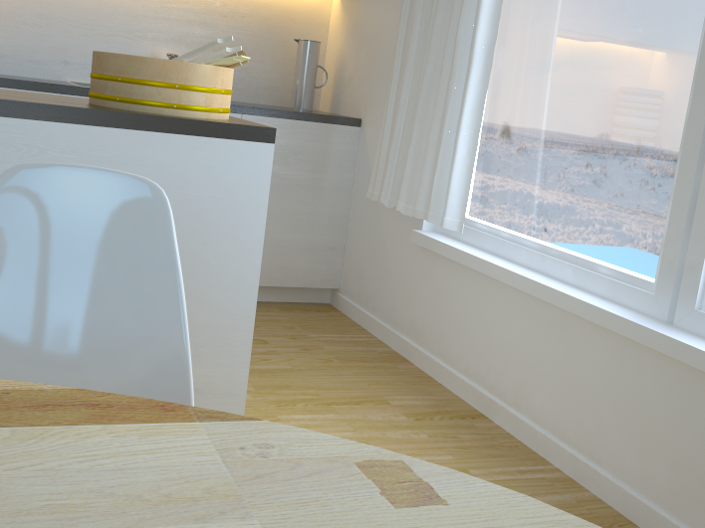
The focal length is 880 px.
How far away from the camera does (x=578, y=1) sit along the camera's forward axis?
2.93 meters

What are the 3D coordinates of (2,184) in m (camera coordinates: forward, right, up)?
(1.32, -0.53, 0.12)

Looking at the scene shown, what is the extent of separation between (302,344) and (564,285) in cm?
129

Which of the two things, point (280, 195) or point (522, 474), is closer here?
point (522, 474)

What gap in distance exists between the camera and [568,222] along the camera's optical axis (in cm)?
293

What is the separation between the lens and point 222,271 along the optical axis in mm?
2258

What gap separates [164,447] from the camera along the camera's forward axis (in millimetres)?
787

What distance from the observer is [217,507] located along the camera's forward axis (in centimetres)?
69

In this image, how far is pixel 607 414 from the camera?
2.58m

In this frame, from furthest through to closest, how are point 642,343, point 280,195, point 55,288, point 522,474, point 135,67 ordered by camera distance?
point 280,195, point 522,474, point 642,343, point 135,67, point 55,288

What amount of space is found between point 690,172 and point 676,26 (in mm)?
443

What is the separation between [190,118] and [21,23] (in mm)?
2401

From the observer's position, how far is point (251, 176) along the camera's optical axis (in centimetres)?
223

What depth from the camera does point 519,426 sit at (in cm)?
296

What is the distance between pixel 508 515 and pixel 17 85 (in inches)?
133

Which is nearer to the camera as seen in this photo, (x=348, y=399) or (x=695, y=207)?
(x=695, y=207)

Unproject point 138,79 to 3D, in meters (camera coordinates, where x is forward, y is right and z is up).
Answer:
(2.17, -0.53, 0.46)

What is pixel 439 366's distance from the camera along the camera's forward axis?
136 inches

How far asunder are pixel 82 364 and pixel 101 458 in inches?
24.0

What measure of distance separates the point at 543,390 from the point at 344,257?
5.61 ft

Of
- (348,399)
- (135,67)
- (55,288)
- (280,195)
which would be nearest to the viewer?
(55,288)

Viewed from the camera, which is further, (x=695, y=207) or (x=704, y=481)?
(x=695, y=207)

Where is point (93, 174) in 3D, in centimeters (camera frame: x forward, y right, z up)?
(133, -40, 14)
